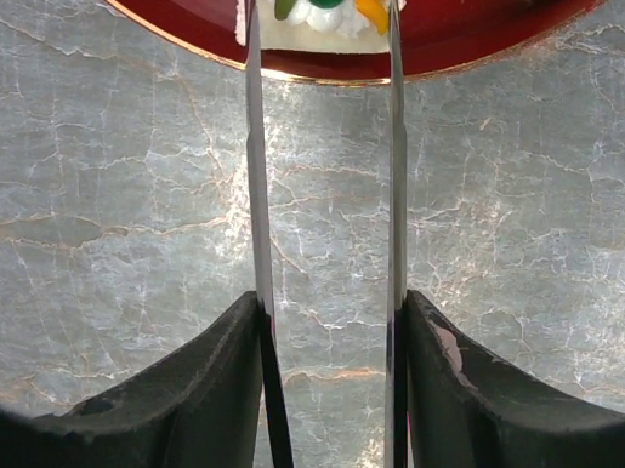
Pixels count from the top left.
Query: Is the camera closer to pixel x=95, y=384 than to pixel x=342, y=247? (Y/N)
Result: N
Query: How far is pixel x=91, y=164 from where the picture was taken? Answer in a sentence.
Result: Pixel x=91, y=164 has a depth from the camera of 9.8 inches.
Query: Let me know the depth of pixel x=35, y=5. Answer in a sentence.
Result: Pixel x=35, y=5 has a depth from the camera of 8.9 inches.
